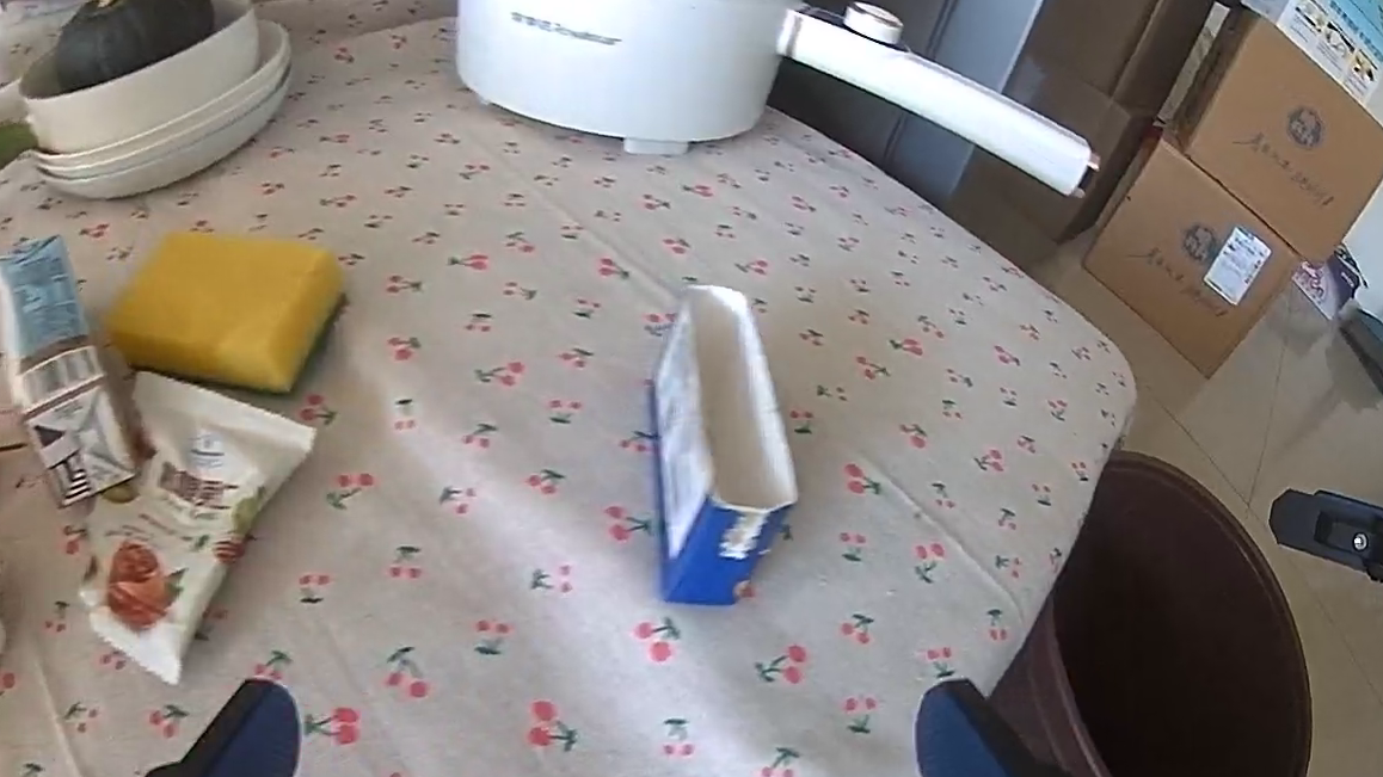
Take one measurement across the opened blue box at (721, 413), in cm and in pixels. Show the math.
Real size ≈ 10.2 cm
Opposite edges: (715, 287), (732, 601)
Size in pixels = √((732 − 715)² + (601 − 287)²) = 314 px
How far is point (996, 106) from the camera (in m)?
0.353
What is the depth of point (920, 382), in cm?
32.3
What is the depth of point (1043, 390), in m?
0.341
